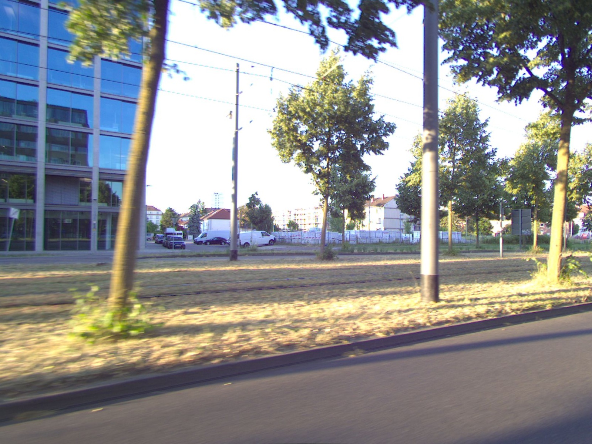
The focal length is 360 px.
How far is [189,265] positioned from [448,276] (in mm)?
9507

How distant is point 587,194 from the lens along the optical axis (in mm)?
31980

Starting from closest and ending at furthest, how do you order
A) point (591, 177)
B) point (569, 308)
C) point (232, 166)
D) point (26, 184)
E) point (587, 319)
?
point (587, 319) → point (569, 308) → point (232, 166) → point (591, 177) → point (26, 184)

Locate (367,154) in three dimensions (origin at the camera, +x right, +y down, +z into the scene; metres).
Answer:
(3.76, -3.38, 19.01)

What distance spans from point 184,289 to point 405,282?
5897 millimetres

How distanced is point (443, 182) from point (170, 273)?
18727mm

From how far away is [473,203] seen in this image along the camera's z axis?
1641 inches

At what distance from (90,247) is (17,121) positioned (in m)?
11.8

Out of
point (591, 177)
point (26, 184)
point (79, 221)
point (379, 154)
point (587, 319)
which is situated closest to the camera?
point (587, 319)

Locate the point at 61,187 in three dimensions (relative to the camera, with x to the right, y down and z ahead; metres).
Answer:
(-21.95, -3.11, 35.07)

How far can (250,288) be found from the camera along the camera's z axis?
888 centimetres

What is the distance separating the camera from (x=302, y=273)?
11875 millimetres

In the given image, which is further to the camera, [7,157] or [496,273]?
[7,157]

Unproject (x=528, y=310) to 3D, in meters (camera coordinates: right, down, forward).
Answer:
(4.15, 1.53, 6.34)

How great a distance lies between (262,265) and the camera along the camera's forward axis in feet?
48.0

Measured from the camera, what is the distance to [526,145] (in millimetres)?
27848

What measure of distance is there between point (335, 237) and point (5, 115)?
3610 cm

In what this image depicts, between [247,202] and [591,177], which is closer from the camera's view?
[247,202]

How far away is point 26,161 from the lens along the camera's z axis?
106 ft

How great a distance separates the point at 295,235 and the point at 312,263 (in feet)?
112

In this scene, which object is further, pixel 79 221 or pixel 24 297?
pixel 79 221

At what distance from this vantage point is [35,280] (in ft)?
32.1

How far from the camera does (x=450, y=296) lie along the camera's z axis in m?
7.34
